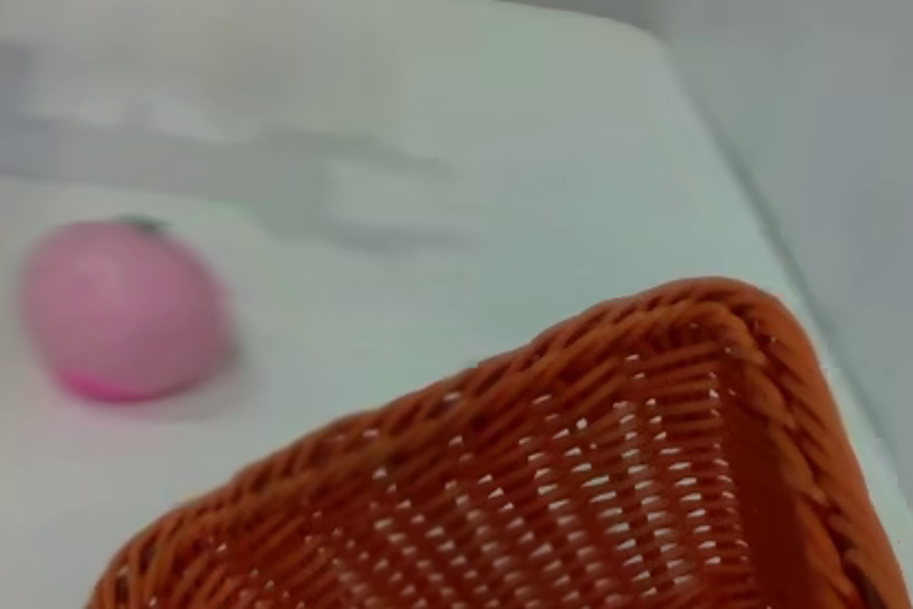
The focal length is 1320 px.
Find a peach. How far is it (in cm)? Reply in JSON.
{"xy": [121, 312], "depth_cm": 43.9}
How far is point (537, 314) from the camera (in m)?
0.56
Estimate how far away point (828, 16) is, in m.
0.61
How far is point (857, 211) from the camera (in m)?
0.59
